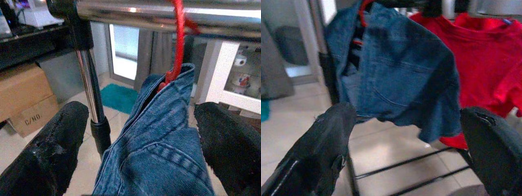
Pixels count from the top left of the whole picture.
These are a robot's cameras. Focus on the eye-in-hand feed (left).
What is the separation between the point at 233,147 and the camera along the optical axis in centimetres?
7.0

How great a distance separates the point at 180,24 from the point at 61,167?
0.097m

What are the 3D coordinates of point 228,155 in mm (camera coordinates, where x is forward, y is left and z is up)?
(72, -44, -26)

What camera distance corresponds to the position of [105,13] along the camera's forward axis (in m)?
0.145

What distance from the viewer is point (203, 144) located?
86mm

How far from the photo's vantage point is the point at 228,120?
3.02 inches

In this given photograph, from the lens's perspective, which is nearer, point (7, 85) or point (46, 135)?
point (46, 135)

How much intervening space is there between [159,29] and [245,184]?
0.342 ft

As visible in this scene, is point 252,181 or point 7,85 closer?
point 252,181

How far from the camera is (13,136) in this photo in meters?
1.171

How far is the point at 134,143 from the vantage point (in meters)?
0.153

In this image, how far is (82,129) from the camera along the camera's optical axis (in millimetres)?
88

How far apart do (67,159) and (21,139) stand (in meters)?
1.332

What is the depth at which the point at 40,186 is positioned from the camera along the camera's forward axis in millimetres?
58

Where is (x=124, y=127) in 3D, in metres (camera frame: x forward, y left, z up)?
(0.170, 0.006, -0.032)

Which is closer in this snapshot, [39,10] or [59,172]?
[59,172]

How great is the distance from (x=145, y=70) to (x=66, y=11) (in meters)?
1.025
